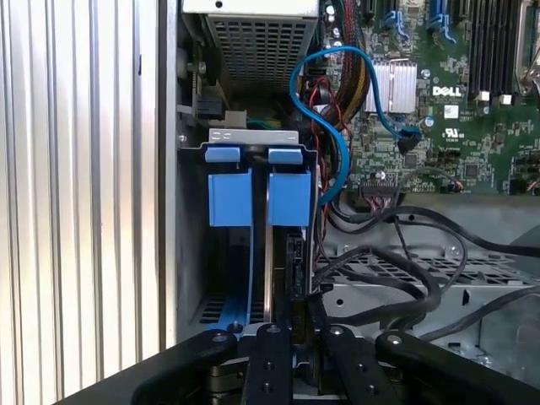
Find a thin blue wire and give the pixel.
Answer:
[337,47]

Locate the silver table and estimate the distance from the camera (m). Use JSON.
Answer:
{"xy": [85, 212], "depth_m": 0.310}

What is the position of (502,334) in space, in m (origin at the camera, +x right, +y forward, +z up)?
(0.151, 0.214, -0.083)

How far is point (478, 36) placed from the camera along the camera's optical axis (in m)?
0.294

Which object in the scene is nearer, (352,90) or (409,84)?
(352,90)

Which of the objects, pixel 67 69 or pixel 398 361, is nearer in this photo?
pixel 398 361

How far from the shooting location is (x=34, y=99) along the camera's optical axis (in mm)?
300

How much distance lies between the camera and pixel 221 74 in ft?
0.663

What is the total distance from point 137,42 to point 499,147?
0.350m

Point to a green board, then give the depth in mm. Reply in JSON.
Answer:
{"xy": [439, 143], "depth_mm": 304}

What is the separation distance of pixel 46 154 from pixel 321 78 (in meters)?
0.256

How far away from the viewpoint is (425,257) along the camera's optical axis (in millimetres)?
316

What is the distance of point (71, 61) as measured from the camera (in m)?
0.300

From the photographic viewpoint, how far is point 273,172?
168 millimetres

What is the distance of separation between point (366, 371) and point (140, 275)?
0.275m

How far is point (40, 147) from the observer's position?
30.3 cm

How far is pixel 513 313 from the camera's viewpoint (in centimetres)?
20.4

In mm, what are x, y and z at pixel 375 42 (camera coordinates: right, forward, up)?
(94, 294, 146)

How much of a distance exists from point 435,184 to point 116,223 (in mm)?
299

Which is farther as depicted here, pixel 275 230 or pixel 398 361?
pixel 275 230
